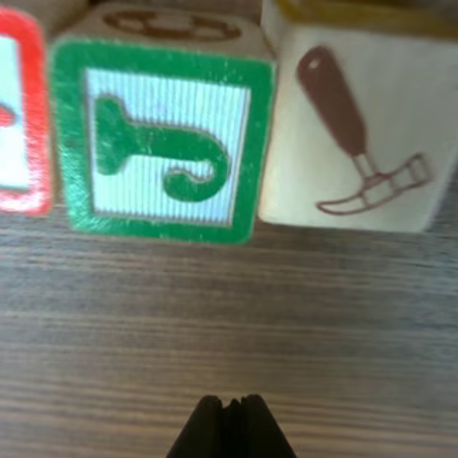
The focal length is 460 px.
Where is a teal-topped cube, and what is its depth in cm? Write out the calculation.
Pixel: (163, 73)
Edge pixels: (55, 113), (268, 133)
Size in pixels = √((268 − 55)² + (133 − 113)²) = 214 px
True size ≈ 2.9 cm
Distance from the camera = focal length × true size ÷ size in pixels = 460 × 2.9 ÷ 214 = 6.2 cm
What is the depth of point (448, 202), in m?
0.110
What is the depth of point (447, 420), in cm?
16.6
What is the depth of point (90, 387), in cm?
14.7
